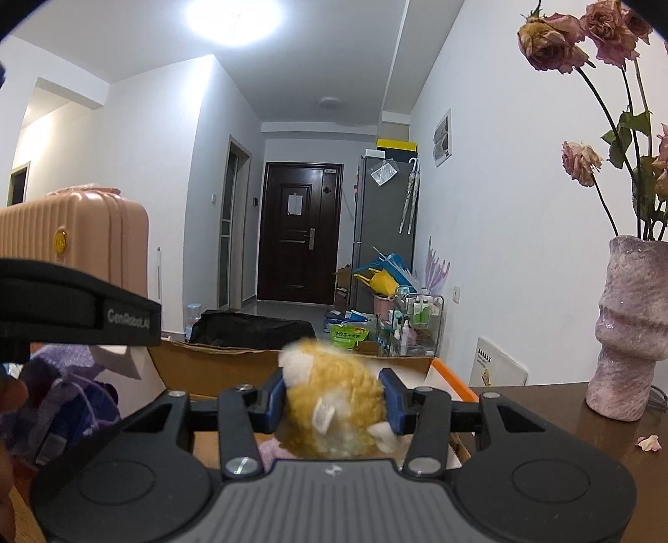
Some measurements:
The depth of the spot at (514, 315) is 1.0 m.
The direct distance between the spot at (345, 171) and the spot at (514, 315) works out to 3.9 m.
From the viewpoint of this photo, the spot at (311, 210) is 4.5 m away.
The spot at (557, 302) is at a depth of 0.7 m.
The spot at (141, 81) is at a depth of 2.1 m.
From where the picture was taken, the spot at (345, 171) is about 4.3 m away.
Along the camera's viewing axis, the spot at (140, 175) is 2.3 m out.
